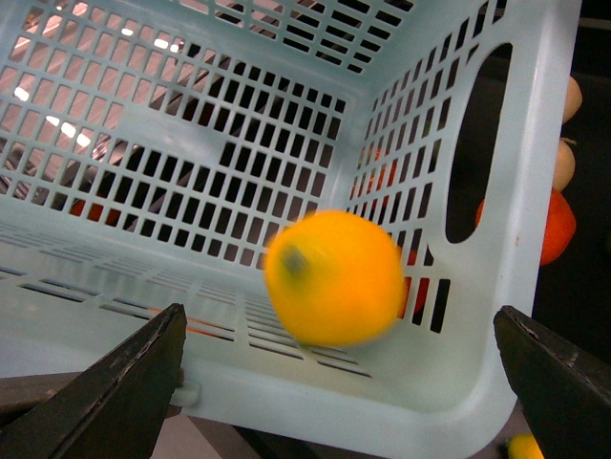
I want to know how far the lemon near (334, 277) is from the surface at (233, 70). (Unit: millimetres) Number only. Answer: 230
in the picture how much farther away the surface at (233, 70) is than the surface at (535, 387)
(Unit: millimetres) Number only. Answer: 247
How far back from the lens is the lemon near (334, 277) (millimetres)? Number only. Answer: 192
